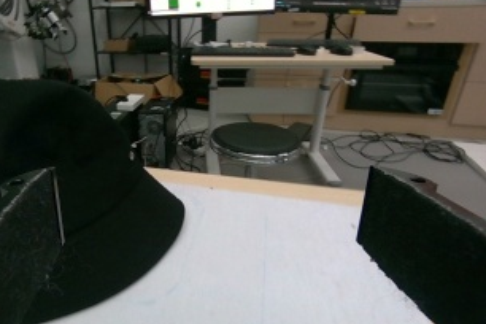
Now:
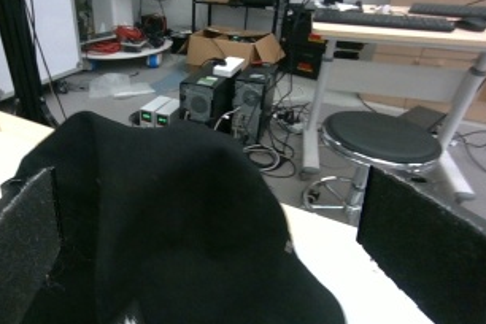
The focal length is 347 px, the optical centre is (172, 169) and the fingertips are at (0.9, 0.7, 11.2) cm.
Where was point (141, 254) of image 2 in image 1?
[26, 160]
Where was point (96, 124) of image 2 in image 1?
out of view
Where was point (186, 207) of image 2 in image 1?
[55, 131]
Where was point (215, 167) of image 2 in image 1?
[68, 99]
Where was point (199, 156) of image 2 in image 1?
[56, 92]
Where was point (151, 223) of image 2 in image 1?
[31, 139]
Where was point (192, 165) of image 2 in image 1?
[54, 102]
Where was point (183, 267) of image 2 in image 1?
[58, 171]
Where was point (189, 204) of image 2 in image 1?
[57, 128]
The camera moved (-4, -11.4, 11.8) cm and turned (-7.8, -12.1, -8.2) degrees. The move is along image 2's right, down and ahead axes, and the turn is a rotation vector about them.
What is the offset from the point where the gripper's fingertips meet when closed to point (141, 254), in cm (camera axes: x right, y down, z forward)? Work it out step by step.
In image 1: (26, 160)
Lens distortion: small
Without the rotation = (26, 160) rotated by (7.8, 12.1, 8.2) degrees = (110, 99)
Disparity in y = 99 - 254 = -155 px
Pixels from centre = 99 - 169 = -70 px
Depth = (focal length * move down - pixels from centre * move ahead) / disparity = (347 * (-11.4) - (-70) * 11.8) / (-155) = (-3955.8 - (-826)) / (-155) = -3129.8 / (-155) = 20.2 cm
Right of the camera = (x - centre x) * depth / focal length = (141 - 172) * 20.2 / 347 = -1.8 cm
Down from the camera = (y - centre y) * depth / focal length = (254 - 169) * 20.2 / 347 = 4.9 cm
Offset = (right, down, depth) - fingertips = (-1.8, 4.9, 20.2) - (0.9, 0.7, 11.2) = (-2.7, 4.2, 9.0) cm
Between the fingers? no
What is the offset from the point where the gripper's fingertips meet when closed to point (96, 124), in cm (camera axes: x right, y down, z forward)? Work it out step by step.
In image 1: out of view, so can't triangulate
Depth by eye ≈ 19.8 cm
Right of the camera = (x - centre x) * depth / focal length = (96 - 172) * 19.8 / 347 = -4.3 cm
Down from the camera = (y - centre y) * depth / focal length = (124 - 169) * 19.8 / 347 = -2.6 cm
Offset = (right, down, depth) - fingertips = (-4.3, -2.6, 19.8) - (0.9, 0.7, 11.2) = (-5.2, -3.3, 8.6) cm
Between the fingers? no
